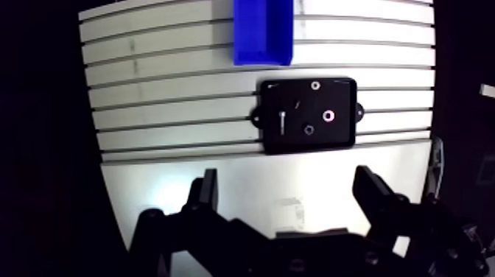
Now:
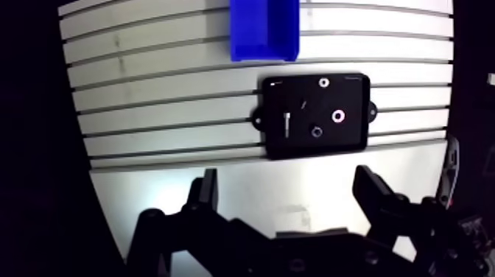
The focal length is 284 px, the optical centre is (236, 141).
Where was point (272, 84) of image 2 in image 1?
[270, 86]
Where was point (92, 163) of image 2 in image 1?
[103, 157]
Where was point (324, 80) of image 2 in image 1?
[315, 83]
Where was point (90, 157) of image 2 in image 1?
[102, 151]
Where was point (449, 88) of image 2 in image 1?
[432, 92]
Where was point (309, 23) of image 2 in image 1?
[302, 33]
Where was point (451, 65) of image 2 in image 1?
[433, 71]
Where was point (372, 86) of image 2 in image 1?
[359, 89]
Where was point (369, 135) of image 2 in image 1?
[357, 133]
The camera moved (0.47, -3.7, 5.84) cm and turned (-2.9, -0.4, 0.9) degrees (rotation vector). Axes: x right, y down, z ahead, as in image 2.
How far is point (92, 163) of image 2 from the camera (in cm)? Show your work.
In image 1: (103, 157)
Lens distortion: too large to triangulate
Depth: about 54.9 cm
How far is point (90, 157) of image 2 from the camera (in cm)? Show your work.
In image 1: (102, 151)
Lens distortion: too large to triangulate
Depth: about 54.6 cm
